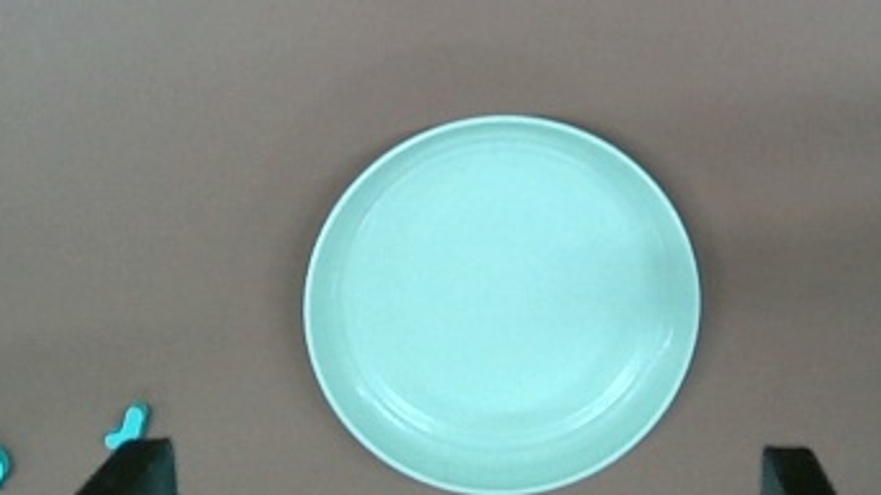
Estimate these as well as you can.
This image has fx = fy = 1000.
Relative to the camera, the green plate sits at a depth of 518 millimeters.
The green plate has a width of 200 millimeters.
